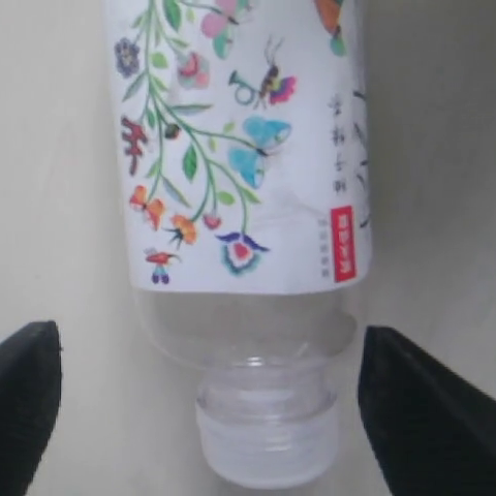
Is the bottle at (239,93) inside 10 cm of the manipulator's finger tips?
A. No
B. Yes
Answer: B. Yes
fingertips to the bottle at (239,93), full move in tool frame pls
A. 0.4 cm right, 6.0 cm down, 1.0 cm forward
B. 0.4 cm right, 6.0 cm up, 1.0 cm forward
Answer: B. 0.4 cm right, 6.0 cm up, 1.0 cm forward
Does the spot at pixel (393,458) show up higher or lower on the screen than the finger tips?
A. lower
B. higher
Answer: A. lower
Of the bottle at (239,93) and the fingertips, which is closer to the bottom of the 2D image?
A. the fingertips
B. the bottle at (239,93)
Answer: A. the fingertips
